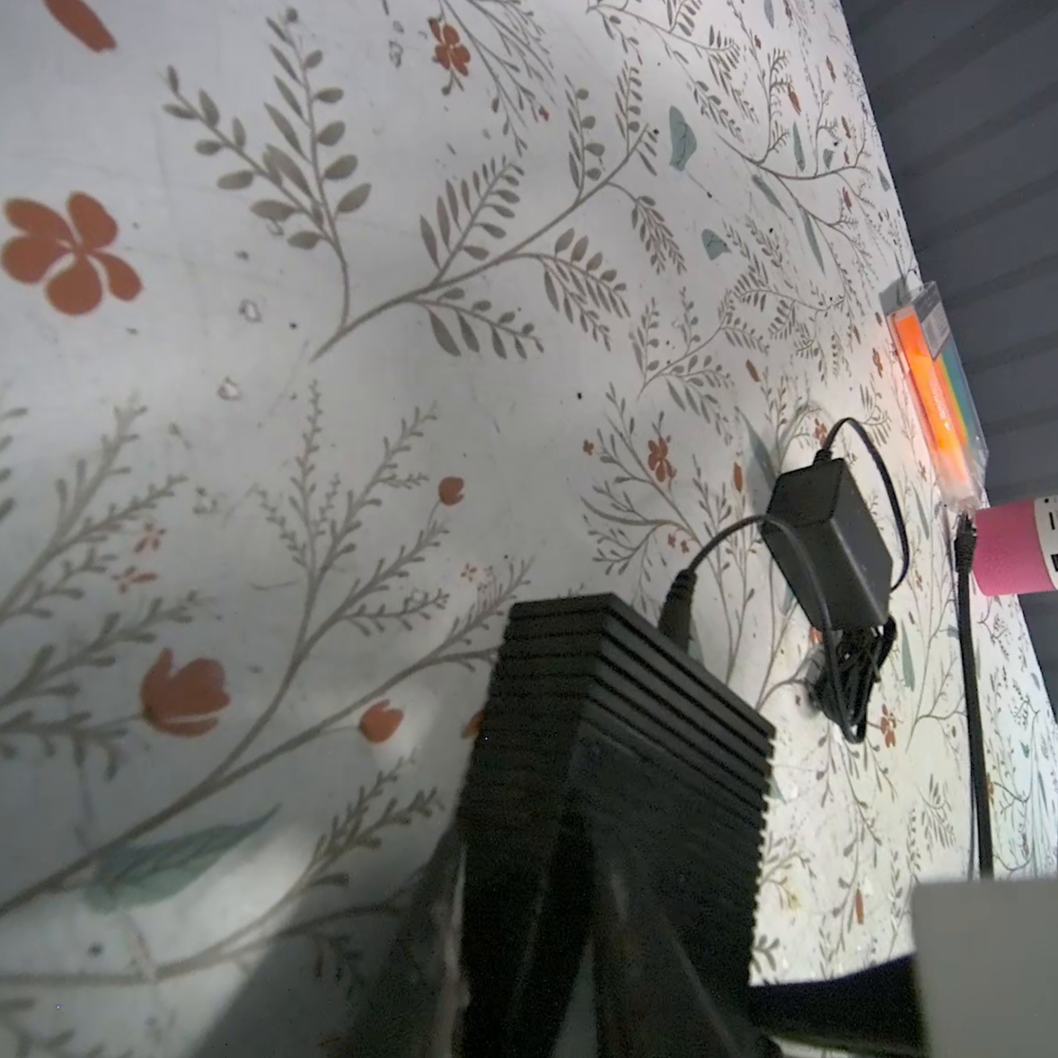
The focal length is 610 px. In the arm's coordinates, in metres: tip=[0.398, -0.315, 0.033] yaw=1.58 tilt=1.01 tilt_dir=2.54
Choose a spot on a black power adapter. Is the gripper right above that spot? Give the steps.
Black power adapter: at (833, 542)
Spot straight below the gripper: (523, 871)
Offset right in the image ≈ 0.140 m
Offset up in the image ≈ 0.075 m
Image right, in the arm's axes = (cos(yaw), sin(yaw)) = (cos(1.58), sin(1.58)) = (-0.009, 1.000)
Image up, in the arm's axes = (-sin(yaw), cos(yaw)) = (-1.000, -0.009)
Move = offset right × image right + offset up × image up = 0.140 × (-0.009, 1.000) + 0.075 × (-1.000, -0.009) = (-0.076, 0.139) m
Goal = tip + move = (0.398, -0.315) + (-0.076, 0.139) = (0.322, -0.176) m
Distance to move = √((-0.076)² + 0.139²) = 0.158 m
Lined up (within 0.02 m)? 0.158 ≥ 0.02, so no
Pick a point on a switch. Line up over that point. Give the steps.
Switch: at (619, 729)
Spot straight below the gripper: (523, 871)
Offset right in the image ≈ 0.019 m
Offset up in the image ≈ 0.020 m
Image right, in the arm's axes = (cos(yaw), sin(yaw)) = (cos(1.58), sin(1.58)) = (-0.009, 1.000)
Image up, in the arm's axes = (-sin(yaw), cos(yaw)) = (-1.000, -0.009)
Move = offset right × image right + offset up × image up = 0.019 × (-0.009, 1.000) + 0.020 × (-1.000, -0.009) = (-0.020, 0.019) m
Goal = tip + move = (0.398, -0.315) + (-0.020, 0.019) = (0.378, -0.296) m
Distance to move = √((-0.020)² + 0.019²) = 0.028 m
Lined up before moving (within 0.02 m)? 0.028 ≥ 0.02, so no
